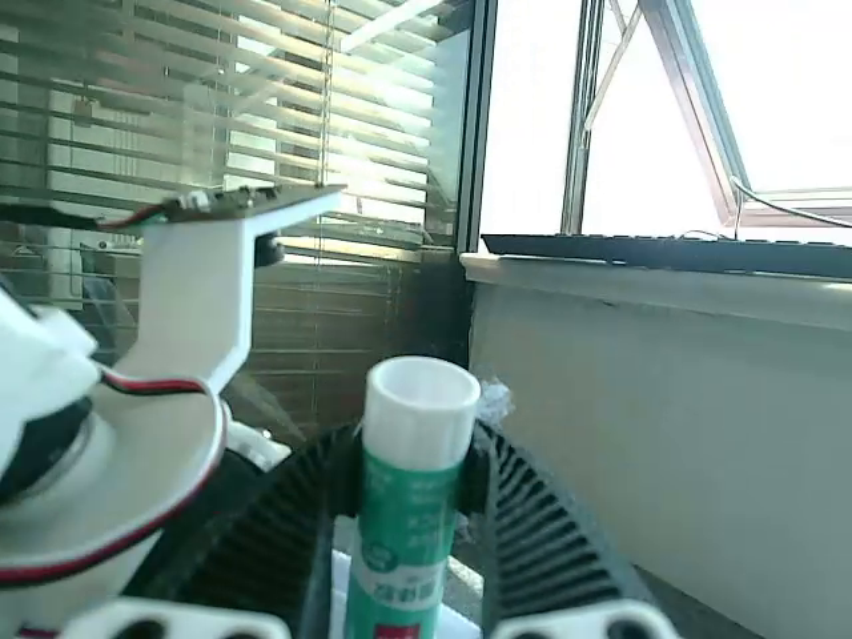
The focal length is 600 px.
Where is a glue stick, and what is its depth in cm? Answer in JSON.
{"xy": [405, 533], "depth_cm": 11.2}
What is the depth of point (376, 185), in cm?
69.9
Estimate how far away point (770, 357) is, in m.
0.444
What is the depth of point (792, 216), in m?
0.883
